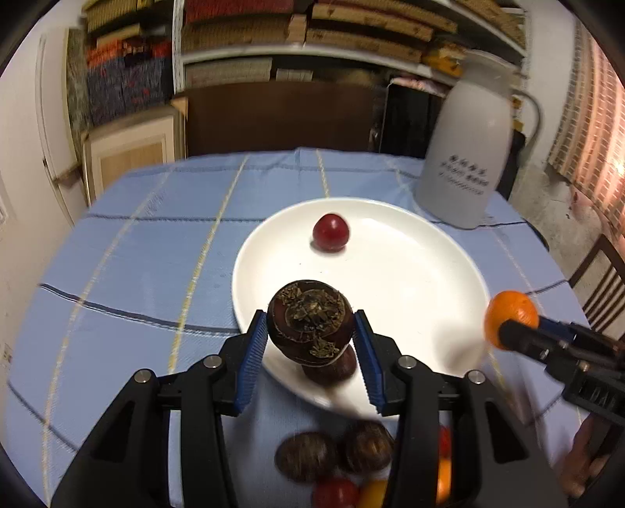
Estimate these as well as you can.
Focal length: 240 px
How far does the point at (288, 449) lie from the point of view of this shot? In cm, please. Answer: 11.7 cm
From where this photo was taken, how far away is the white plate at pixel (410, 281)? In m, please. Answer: 0.249 m
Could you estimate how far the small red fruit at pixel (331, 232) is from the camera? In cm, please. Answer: 25.1 cm
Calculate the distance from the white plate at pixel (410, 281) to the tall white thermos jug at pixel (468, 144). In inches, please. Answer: 8.9 in
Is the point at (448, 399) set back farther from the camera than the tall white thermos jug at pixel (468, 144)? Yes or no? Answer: no
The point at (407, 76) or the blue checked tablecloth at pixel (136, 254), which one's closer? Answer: the blue checked tablecloth at pixel (136, 254)
